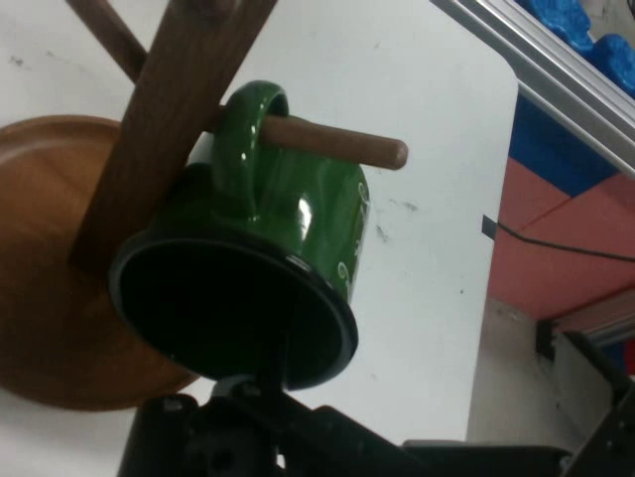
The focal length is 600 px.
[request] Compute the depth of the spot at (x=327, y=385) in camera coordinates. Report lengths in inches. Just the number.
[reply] 13.0
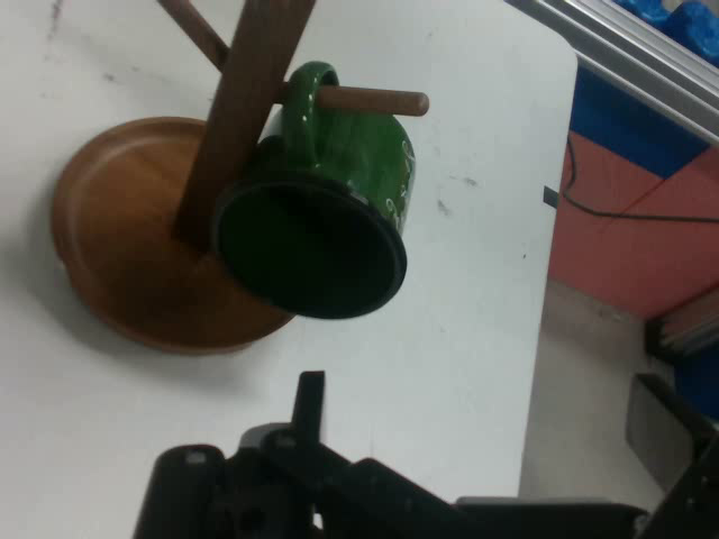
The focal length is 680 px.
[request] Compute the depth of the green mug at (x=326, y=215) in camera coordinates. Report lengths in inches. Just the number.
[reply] 13.0
